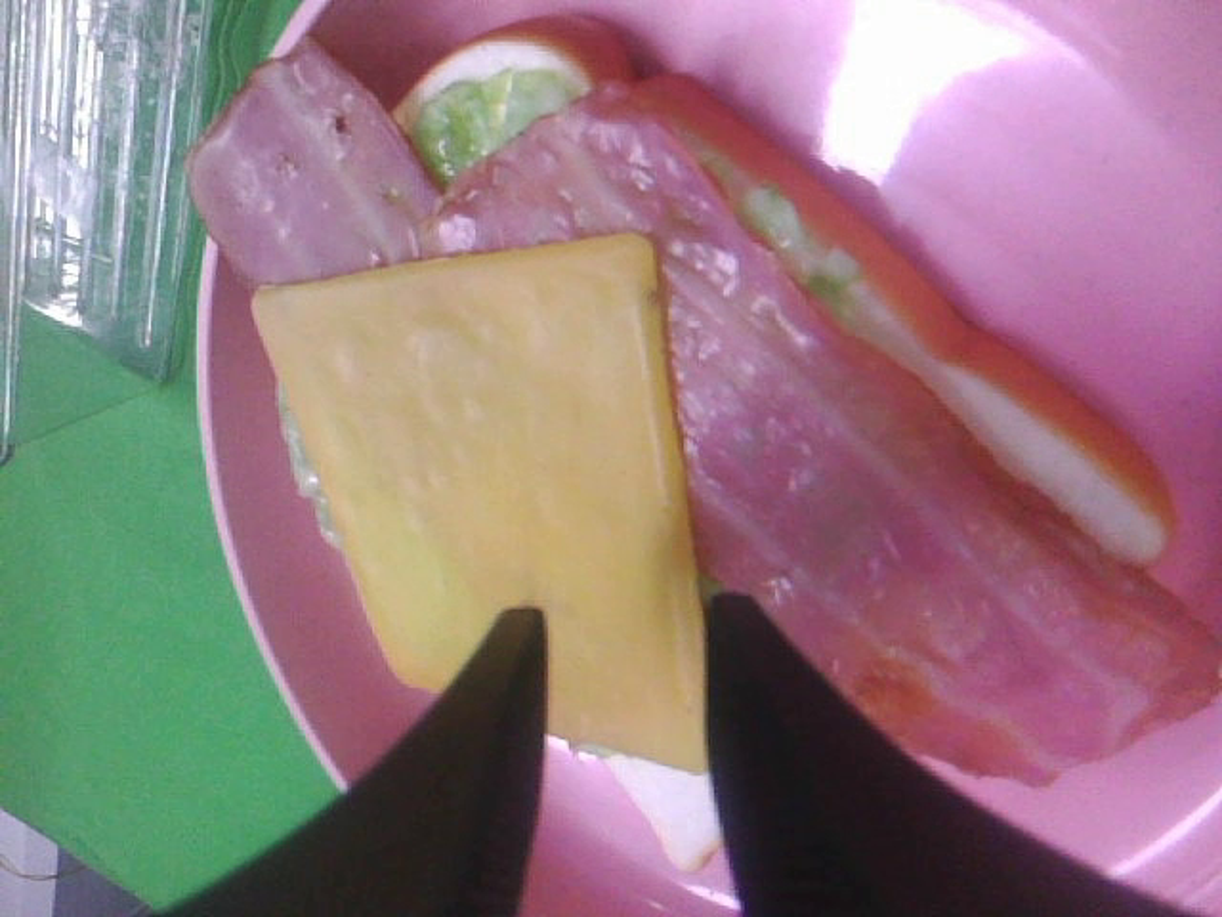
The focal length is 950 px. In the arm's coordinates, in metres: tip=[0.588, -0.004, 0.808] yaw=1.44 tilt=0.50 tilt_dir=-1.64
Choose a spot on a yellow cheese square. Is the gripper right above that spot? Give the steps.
Yellow cheese square: at (482, 396)
Where the gripper would land: (700, 568)
Error right in the image ~ -0.039 m
Error up in the image ~ 0.020 m
Image right, in the arm's axes = (cos(yaw), sin(yaw)) = (cos(1.44), sin(1.44)) = (0.130, 0.991)
Image up, in the arm's axes = (-sin(yaw), cos(yaw)) = (-0.991, 0.130)
Move = error right * image right + error up * image up = -0.039 * (0.130, 0.991) + 0.020 * (-0.991, 0.130) = (-0.025, -0.036) m
New position = tip + move = (0.588, -0.004) + (-0.025, -0.036) = (0.563, -0.040) m
Distance to move = sqrt((-0.025)**2 + (-0.036)**2) = 0.044 m
Lined up (within 0.02 m)? 0.044 >= 0.02, so no
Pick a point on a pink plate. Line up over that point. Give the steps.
Pink plate: at (1037, 138)
Where the gripper would land: (700, 568)
Error right in the image ~ 0.033 m
Error up in the image ~ 0.062 m
Image right, in the arm's axes = (cos(yaw), sin(yaw)) = (cos(1.44), sin(1.44)) = (0.130, 0.991)
Image up, in the arm's axes = (-sin(yaw), cos(yaw)) = (-0.991, 0.130)
Move = error right * image right + error up * image up = 0.033 * (0.130, 0.991) + 0.062 * (-0.991, 0.130) = (-0.057, 0.041) m
New position = tip + move = (0.588, -0.004) + (-0.057, 0.041) = (0.531, 0.037) m
Distance to move = sqrt((-0.057)**2 + 0.041**2) = 0.070 m
Lined up before moving (within 0.02 m)? 0.070 >= 0.02, so no
